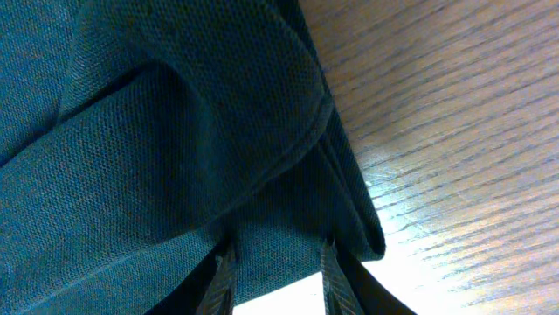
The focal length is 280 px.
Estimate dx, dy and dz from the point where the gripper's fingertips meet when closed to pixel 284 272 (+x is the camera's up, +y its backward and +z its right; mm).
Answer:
(-5, -3, 3)

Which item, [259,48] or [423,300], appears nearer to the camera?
[259,48]

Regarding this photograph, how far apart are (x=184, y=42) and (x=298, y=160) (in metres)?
0.042

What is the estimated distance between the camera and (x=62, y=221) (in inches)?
3.55

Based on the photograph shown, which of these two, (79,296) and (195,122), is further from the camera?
(79,296)

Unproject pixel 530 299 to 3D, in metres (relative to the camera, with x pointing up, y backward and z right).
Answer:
(-0.052, -0.103, 0.093)

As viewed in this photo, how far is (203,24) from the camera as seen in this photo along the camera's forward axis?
0.214ft

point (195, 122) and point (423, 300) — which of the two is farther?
point (423, 300)

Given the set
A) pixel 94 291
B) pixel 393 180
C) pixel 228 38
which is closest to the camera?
pixel 228 38

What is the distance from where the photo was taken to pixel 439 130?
81mm

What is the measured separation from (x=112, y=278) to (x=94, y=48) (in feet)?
0.269

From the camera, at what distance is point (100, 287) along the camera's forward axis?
10.8 cm

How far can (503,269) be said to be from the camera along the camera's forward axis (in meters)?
0.099

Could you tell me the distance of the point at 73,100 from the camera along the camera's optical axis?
3.19 inches

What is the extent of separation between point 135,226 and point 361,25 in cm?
8.7

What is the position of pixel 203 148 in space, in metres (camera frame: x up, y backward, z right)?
(0.002, -0.082, -0.021)

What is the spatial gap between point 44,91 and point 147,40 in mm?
41

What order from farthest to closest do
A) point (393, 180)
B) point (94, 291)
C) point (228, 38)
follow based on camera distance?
1. point (94, 291)
2. point (393, 180)
3. point (228, 38)

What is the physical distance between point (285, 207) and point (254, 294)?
0.038 m

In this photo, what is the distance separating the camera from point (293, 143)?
76 mm

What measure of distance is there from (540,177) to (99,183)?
133mm

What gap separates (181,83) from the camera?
7.8cm

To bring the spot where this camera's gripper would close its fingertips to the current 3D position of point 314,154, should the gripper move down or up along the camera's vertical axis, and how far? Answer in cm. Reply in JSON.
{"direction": "up", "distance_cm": 3.5}

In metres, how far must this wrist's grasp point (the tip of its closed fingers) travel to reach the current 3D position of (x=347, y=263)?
0.028

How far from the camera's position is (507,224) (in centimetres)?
9.2

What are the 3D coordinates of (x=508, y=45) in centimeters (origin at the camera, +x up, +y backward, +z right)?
(2.8, -7.2, 5.9)

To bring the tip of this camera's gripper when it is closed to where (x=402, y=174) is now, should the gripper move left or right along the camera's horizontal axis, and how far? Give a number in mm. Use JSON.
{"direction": "right", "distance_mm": 39}
